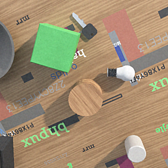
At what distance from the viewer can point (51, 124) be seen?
40.4cm

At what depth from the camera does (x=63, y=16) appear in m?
0.365

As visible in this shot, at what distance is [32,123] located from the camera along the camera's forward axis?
0.405 m

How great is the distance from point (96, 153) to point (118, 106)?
0.287ft

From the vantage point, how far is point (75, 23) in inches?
14.45

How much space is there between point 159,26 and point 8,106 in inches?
10.16

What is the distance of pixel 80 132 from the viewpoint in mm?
406

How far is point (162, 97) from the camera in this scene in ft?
1.270

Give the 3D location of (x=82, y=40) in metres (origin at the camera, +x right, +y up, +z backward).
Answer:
(-0.002, 0.064, -0.372)

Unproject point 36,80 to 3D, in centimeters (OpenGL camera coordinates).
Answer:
(-7.3, 0.5, -38.9)

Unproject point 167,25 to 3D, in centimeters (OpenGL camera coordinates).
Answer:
(11.9, 8.4, -36.2)

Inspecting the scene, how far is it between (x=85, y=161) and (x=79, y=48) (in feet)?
0.608

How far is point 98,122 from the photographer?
1.315 feet

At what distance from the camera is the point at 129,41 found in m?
0.370

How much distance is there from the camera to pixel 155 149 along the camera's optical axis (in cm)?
40.7
